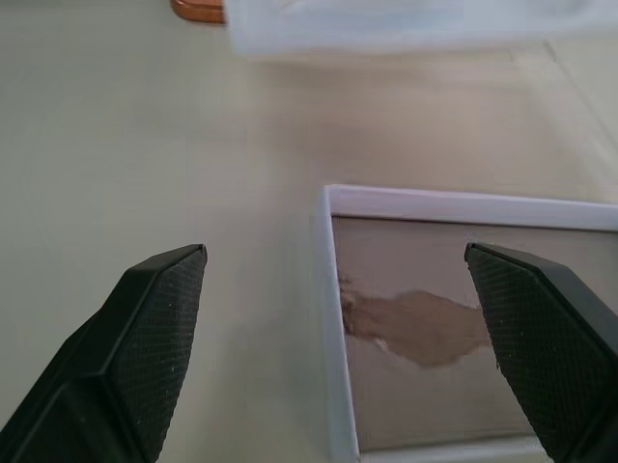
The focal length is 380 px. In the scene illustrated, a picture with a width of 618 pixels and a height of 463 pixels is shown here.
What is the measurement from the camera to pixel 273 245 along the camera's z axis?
0.157 m

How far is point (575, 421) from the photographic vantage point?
0.202 ft

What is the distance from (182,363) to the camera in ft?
0.271

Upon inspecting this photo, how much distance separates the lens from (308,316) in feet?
0.468

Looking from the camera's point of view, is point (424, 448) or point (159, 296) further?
point (424, 448)

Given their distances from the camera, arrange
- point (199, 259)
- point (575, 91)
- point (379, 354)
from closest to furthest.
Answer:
1. point (199, 259)
2. point (379, 354)
3. point (575, 91)

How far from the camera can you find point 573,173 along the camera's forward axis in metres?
0.225

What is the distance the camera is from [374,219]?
171mm

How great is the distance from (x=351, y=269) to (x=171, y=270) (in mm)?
91

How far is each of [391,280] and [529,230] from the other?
85mm

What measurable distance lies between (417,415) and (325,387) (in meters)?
0.032

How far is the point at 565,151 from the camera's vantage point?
235 mm

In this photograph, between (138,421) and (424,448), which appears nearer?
(138,421)

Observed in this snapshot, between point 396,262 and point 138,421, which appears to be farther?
point 396,262

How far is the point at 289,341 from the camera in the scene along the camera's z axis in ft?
0.445

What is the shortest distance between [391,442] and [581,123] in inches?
9.92

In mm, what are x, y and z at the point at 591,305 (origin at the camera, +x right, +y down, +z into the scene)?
(49, 13, 64)

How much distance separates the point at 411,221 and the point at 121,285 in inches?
5.20

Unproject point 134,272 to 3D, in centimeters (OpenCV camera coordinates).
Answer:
(-3.4, 0.8, 7.6)

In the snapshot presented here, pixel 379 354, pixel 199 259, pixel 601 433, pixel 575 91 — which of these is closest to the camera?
pixel 601 433

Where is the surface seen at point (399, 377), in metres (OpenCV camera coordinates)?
(0.034, 0.052, 0.135)

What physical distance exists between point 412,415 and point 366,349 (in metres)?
0.026

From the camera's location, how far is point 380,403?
0.130m
